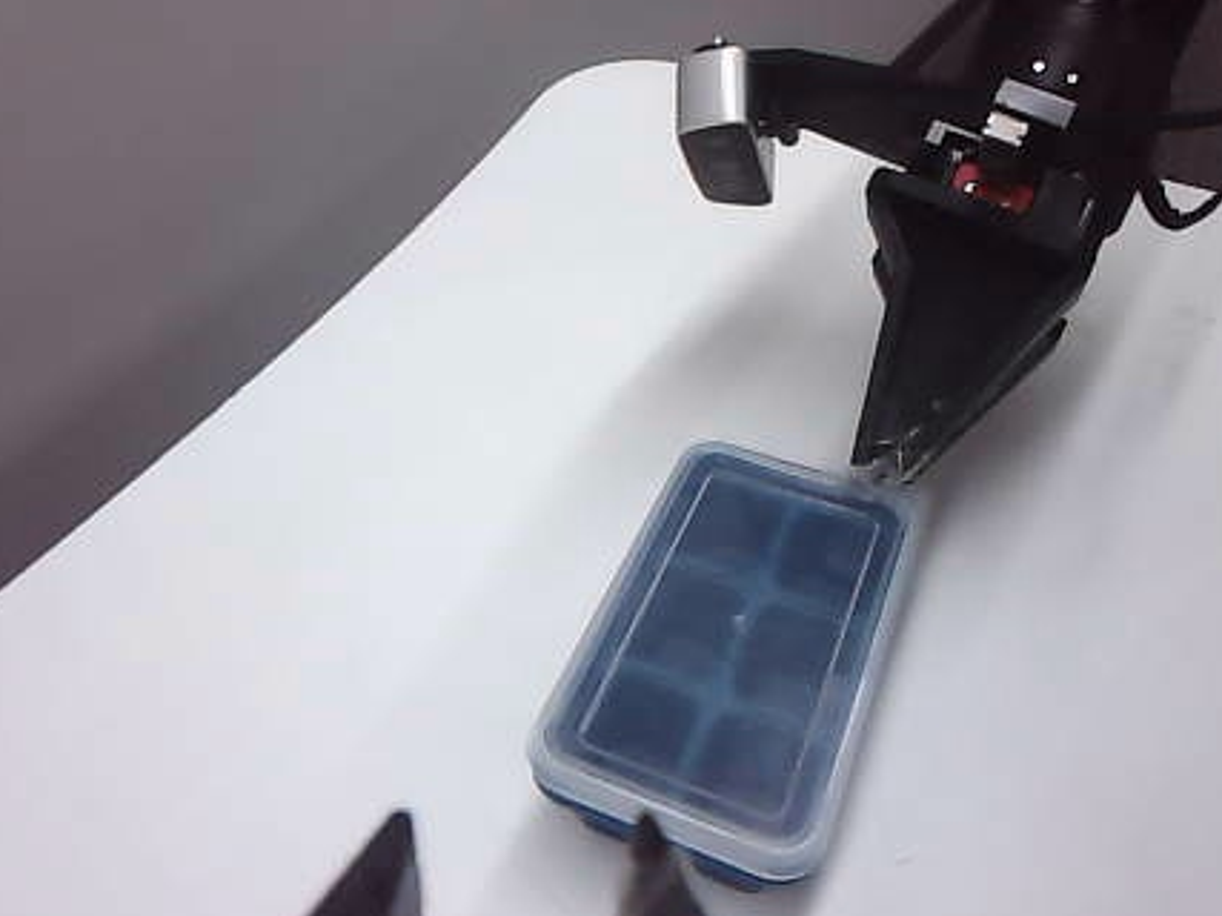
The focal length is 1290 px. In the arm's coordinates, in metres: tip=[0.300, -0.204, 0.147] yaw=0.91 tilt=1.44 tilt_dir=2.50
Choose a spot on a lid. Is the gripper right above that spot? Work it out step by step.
Lid: pixel (708, 705)
Going straight down, the gripper lands: below the picture
Error right in the picture: about 0.001 m
Error up in the picture: about 0.139 m
Picture right, in the arm's axes = (cos(yaw), sin(yaw)) = (cos(0.91), sin(0.91)) = (0.614, 0.790)
Picture up, in the arm's axes = (-sin(yaw), cos(yaw)) = (-0.790, 0.614)
Move = error right * picture right + error up * picture up = 0.001 * (0.614, 0.790) + 0.139 * (-0.790, 0.614) = (-0.109, 0.086) m
New position = tip + move = (0.300, -0.204) + (-0.109, 0.086) = (0.191, -0.118) m
Length of the move = sqrt((-0.109)^2 + 0.086^2) = 0.139 m
Lined up (within 0.02 m)? 0.139 >= 0.02, so no
